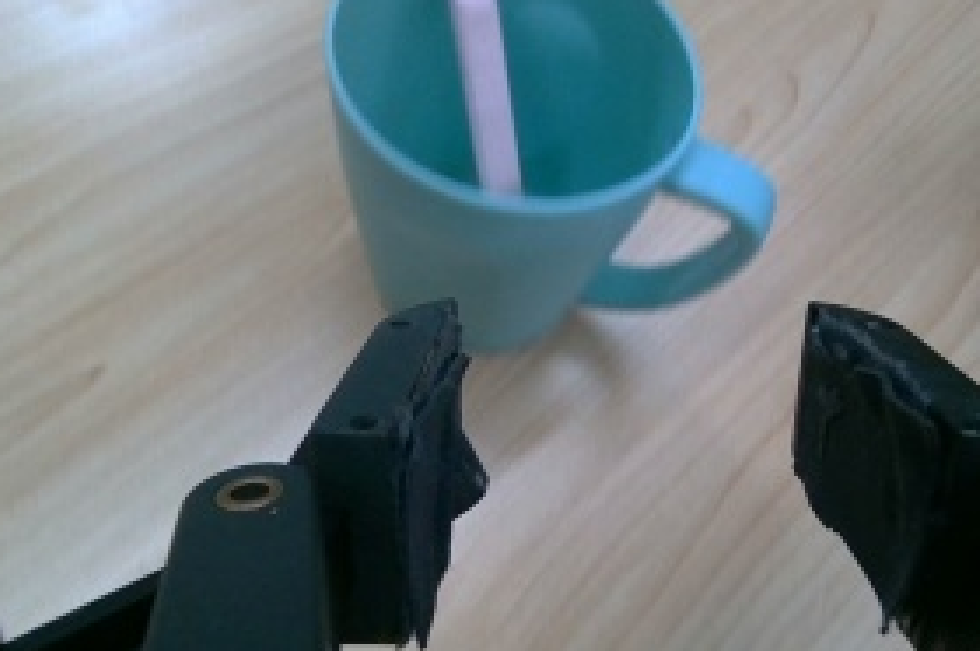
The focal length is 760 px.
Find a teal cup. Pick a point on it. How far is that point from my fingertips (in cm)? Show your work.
Where the fingertips would meet: at (624, 363), depth ≈ 11.2 cm
Teal cup: at (502, 253), depth ≈ 17.9 cm
Forward = object depth − fingertip depth = 17.9 − 11.2 = 6.7 cm
Right of the fingertips ≈ -2.3 cm
Down from the fingertips ≈ -2.5 cm
Straight-line distance = √(forward² + right² + down²) = √(6.7² + (-2.3)² + (-2.5)²) = 7.5 cm
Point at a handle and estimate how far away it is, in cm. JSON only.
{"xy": [719, 183], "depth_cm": 18.5}
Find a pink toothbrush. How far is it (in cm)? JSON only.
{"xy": [488, 131], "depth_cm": 18.5}
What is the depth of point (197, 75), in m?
0.273
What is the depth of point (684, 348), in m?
0.268
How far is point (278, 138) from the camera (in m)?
0.269
